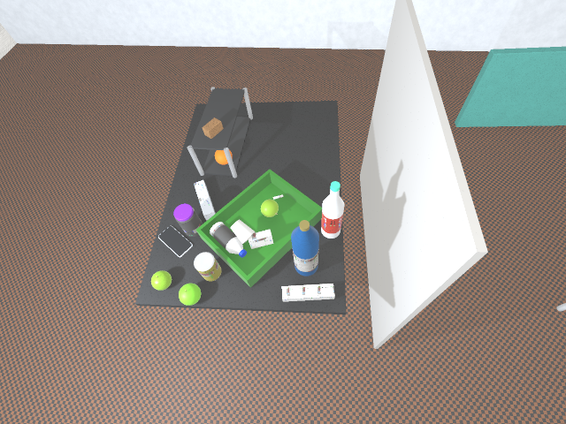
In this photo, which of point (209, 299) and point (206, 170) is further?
point (206, 170)

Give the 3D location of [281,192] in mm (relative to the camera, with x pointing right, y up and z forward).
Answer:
(-6, 86, 1366)

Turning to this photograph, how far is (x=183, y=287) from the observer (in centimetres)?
110.6

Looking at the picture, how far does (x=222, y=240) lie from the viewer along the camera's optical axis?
1197 mm

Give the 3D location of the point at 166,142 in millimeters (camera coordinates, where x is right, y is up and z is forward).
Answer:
(-932, 557, 2519)

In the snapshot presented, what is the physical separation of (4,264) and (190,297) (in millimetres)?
1774

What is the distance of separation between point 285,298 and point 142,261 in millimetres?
1260

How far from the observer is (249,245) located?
1.243 metres

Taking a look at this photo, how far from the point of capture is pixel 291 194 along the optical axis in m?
1.324

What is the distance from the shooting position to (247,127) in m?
1.586

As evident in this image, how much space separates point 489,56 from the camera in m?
1.911

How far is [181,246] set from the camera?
1.257 m

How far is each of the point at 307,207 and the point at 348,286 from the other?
72.4 centimetres

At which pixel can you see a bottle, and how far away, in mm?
(305, 248), 962 mm

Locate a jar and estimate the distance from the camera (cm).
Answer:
(187, 219), 117.9 cm

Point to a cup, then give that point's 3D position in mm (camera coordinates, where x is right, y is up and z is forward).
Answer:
(241, 230), at (-153, -71, 1168)

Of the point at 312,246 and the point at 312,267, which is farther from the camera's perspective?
the point at 312,267

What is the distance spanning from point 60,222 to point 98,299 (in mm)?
712

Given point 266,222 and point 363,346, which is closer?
point 266,222

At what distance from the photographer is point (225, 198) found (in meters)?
1.376
